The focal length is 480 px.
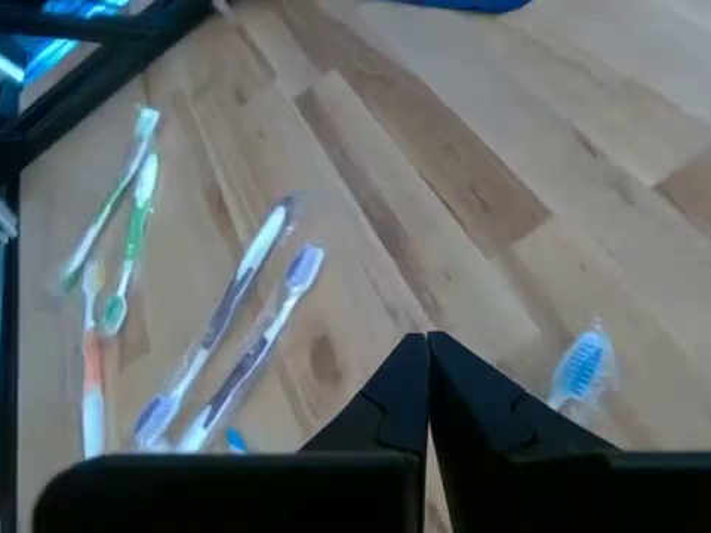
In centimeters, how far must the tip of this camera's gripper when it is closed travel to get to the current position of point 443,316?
15.3

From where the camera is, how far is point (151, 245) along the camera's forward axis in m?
0.40

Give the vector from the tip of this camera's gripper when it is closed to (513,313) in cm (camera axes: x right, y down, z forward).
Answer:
(6.3, 0.5, 13.2)

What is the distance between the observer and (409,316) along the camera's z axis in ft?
0.88

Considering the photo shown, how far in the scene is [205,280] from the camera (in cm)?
35.6

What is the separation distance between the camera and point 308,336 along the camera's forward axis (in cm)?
29.4

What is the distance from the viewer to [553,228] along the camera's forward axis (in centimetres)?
25.0

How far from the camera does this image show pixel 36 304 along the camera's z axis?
0.44m

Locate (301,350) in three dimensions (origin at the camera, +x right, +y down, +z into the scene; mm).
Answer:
(-32, 50, 292)

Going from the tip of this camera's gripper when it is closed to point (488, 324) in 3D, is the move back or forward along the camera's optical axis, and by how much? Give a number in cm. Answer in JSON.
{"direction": "forward", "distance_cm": 13.6}

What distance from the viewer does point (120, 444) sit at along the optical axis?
0.33 m

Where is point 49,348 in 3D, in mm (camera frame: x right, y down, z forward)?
(-249, 67, 407)

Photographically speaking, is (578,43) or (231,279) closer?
(578,43)

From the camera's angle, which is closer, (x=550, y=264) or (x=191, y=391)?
(x=550, y=264)

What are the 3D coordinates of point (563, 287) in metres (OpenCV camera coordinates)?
(0.104, 0.011, 0.234)

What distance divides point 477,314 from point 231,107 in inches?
12.06

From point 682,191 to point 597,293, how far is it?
0.07 metres

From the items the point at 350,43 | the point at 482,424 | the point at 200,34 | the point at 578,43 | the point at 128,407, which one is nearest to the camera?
the point at 482,424

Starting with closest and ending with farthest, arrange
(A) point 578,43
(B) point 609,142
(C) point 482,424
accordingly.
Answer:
(C) point 482,424 → (B) point 609,142 → (A) point 578,43

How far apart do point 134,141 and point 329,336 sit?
328mm

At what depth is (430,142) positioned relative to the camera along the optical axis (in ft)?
1.03

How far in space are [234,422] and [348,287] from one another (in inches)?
4.14

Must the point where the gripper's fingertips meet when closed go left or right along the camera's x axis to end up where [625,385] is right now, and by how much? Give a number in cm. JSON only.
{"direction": "right", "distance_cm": 10.1}

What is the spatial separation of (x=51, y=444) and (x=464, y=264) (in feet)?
1.05

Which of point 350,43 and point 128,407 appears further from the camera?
point 350,43

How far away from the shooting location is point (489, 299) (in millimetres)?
249

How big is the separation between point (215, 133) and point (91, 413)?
0.24m
